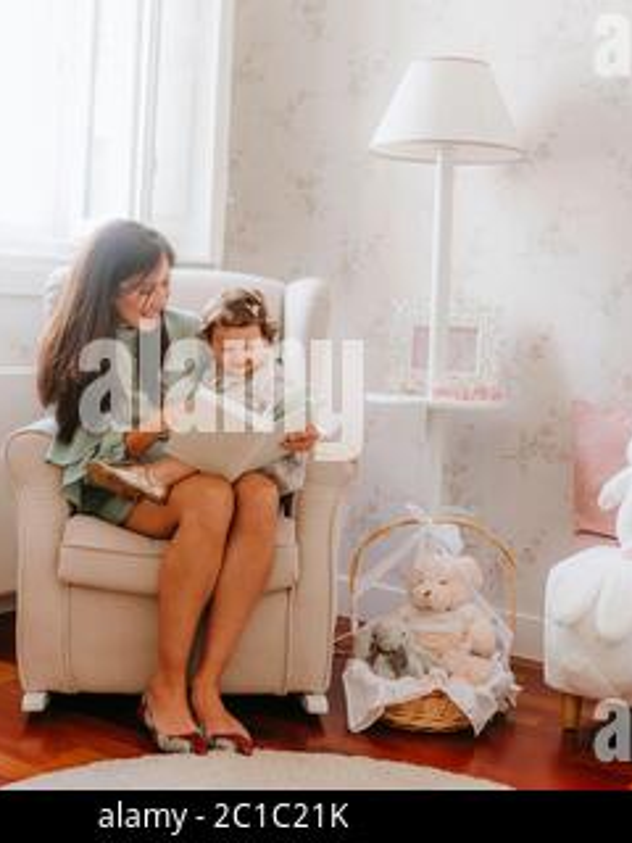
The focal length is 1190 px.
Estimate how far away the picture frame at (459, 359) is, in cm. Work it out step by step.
Edge pixels: (391, 340), (502, 340)
Actual span: about 26.6 cm
Span in pixels = 502 - 391 = 111 px
Distance = focal length * actual span / span in pixels = 1190 * 26.6 / 111 = 285.2 cm
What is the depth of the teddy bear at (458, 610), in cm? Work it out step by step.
Edge pixels: (452, 554), (452, 679)
Actual span: about 24.8 cm
Span in pixels = 679 - 554 = 125 px
Distance = focal length * actual span / span in pixels = 1190 * 24.8 / 125 = 236.1 cm
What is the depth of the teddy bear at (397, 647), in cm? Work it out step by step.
Edge pixels: (358, 654), (425, 655)
Actual span: about 13.1 cm
Span in pixels = sqrt((425 - 358)^2 + (655 - 654)^2) = 67 px
Distance = focal length * actual span / span in pixels = 1190 * 13.1 / 67 = 232.7 cm
